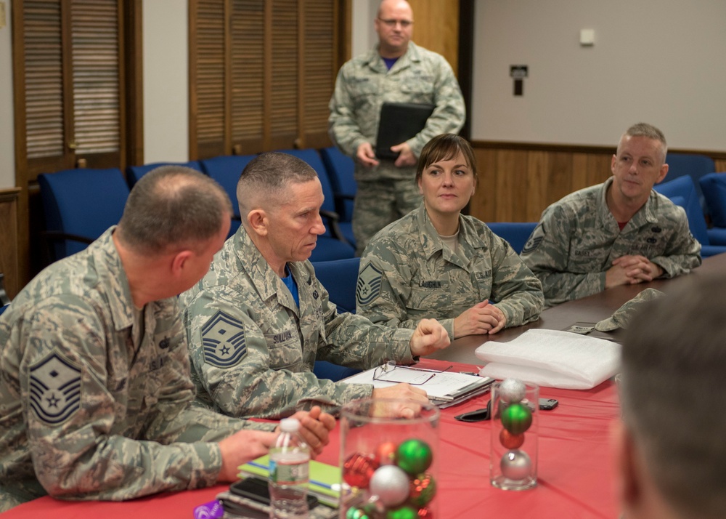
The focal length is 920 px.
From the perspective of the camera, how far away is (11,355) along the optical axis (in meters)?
1.57

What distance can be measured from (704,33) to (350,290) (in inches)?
190

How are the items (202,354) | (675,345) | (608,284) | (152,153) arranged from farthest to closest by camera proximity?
(152,153)
(608,284)
(202,354)
(675,345)

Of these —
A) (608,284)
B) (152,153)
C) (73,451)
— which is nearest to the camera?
(73,451)

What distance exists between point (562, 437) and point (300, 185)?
2.91 ft

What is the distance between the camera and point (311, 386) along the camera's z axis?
205 cm

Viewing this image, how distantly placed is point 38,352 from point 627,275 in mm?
2503

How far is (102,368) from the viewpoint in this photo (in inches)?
61.6

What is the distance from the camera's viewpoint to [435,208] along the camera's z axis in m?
3.00

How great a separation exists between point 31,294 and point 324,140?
5.54 meters

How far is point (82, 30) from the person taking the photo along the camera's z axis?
5.22 metres

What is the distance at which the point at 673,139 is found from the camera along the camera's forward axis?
702cm

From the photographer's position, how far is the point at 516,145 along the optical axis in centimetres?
773

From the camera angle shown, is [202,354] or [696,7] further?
[696,7]

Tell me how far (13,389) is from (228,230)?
478mm

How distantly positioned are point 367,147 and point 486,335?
251 centimetres

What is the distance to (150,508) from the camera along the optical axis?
1525 mm

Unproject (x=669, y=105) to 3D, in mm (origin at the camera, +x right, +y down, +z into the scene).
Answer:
(2335, -1175, 7004)

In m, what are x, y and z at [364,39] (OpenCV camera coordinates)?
(0.01, -1.72, 7.21)

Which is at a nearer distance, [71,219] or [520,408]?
[520,408]

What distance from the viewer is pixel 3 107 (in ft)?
15.7

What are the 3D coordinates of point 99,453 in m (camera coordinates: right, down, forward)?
(-0.44, 0.32, 1.53)

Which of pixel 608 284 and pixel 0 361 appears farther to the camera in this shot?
pixel 608 284
